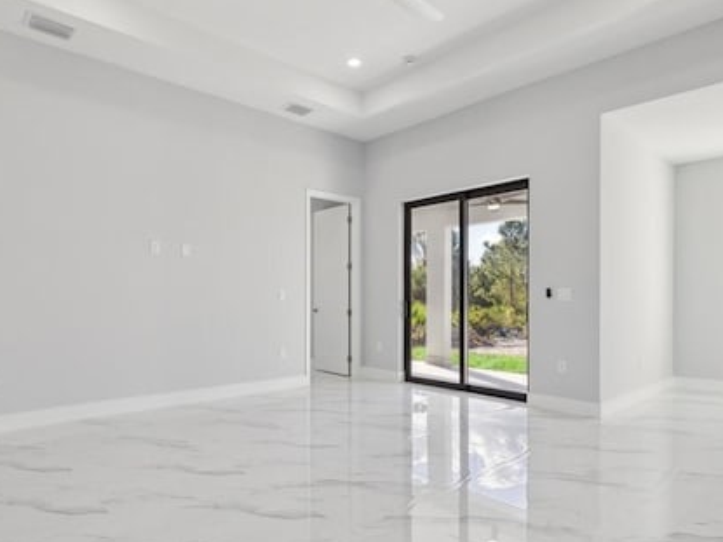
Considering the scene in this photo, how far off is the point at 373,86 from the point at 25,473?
4.81 metres

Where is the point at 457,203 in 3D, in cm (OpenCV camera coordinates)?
(111, -77, 615)

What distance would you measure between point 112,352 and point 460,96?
4201 millimetres

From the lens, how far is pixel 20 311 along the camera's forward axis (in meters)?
4.12

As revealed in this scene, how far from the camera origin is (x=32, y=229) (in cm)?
422

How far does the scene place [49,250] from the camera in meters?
4.30

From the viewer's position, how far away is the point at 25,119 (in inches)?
167

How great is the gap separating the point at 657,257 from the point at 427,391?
300cm

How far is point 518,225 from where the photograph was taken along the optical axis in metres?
5.56

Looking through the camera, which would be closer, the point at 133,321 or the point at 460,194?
the point at 133,321

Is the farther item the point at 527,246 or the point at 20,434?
the point at 527,246

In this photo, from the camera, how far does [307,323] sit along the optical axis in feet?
20.4

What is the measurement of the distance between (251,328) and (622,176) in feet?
13.4

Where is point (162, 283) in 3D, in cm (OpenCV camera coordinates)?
(-192, 13, 499)

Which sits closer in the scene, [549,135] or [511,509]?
[511,509]

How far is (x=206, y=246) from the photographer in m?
5.35

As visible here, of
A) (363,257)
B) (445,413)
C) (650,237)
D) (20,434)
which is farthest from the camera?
(363,257)

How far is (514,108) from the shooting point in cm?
537

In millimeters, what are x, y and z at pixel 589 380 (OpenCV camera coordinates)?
(2065, 1003, 4701)

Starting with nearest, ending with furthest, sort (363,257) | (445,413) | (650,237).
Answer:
(445,413) → (650,237) → (363,257)

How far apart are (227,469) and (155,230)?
2693 mm

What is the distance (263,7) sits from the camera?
14.1 feet

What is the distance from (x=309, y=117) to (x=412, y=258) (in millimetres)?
2080
